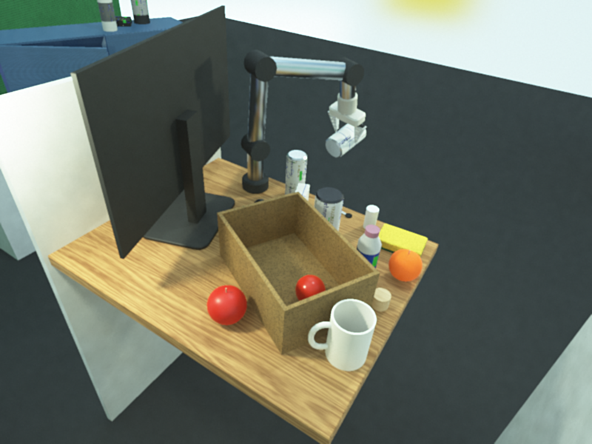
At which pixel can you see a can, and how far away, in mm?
[342,140], 1212 mm

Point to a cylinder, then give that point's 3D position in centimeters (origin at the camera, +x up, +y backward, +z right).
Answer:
(381, 300), at (-15.7, -82.7, 17.2)

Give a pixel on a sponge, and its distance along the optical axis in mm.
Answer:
[401,240], 987 mm

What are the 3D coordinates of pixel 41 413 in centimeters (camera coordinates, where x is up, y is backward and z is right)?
(-62.5, -134.5, -83.3)

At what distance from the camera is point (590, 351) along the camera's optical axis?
2.734ft

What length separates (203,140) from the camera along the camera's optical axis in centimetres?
101.8

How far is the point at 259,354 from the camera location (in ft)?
2.437

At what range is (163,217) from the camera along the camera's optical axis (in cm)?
102.9

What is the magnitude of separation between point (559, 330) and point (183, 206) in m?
1.650

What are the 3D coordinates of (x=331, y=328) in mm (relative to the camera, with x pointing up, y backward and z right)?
(-180, -696, 61)

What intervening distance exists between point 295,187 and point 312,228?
20.9 centimetres

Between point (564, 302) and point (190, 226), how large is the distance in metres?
1.765

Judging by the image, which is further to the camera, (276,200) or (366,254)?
(276,200)

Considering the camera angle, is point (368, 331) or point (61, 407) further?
point (61, 407)

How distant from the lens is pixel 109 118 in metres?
0.650

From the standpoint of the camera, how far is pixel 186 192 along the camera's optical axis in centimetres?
96.6

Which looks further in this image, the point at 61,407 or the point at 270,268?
the point at 61,407

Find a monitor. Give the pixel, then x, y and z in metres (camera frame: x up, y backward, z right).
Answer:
(160,132), at (0.177, -0.809, -0.267)

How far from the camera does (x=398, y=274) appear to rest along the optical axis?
2.901 feet

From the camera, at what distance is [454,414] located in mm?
1427

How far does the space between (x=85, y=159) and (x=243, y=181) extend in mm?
399
